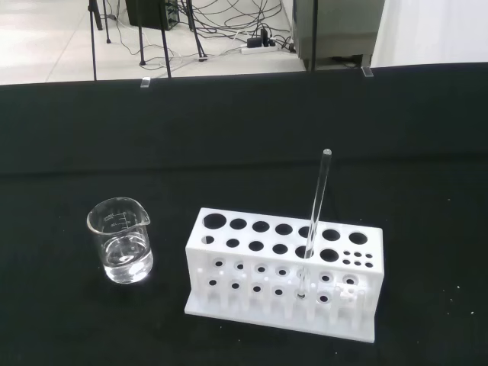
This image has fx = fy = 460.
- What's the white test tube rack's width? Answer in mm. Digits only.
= 133
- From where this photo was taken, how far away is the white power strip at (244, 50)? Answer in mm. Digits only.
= 2983
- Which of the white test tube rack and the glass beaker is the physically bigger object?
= white test tube rack
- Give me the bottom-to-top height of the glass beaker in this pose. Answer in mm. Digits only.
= 91
